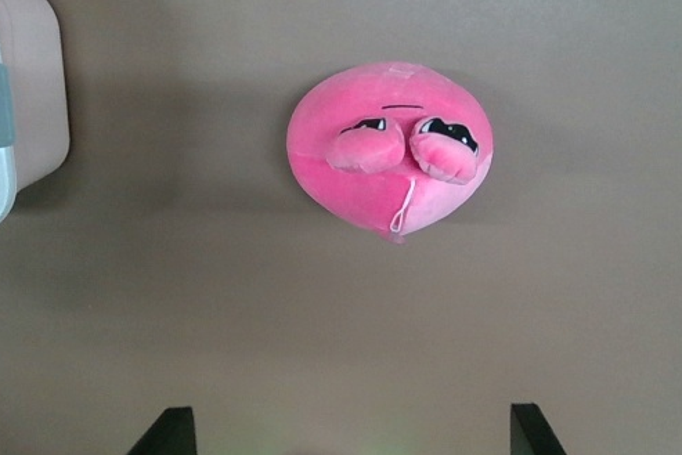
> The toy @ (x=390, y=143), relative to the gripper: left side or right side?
Right.
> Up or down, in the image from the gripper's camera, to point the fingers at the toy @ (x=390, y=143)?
Up.
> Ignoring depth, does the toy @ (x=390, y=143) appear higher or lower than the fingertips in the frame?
Higher.
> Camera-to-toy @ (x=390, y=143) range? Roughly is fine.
38 centimetres.
